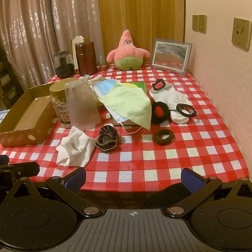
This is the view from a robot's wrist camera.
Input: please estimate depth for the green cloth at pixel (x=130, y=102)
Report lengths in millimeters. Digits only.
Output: 353
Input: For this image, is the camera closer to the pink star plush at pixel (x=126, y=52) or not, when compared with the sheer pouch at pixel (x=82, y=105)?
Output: Nope.
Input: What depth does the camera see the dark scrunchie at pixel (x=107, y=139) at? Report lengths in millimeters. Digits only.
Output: 343
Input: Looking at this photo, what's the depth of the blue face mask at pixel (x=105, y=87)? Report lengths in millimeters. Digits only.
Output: 414
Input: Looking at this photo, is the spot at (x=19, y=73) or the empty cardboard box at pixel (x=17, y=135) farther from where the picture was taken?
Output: spot at (x=19, y=73)
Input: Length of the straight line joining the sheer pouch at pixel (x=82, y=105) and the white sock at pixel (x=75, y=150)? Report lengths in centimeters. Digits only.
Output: 13.5
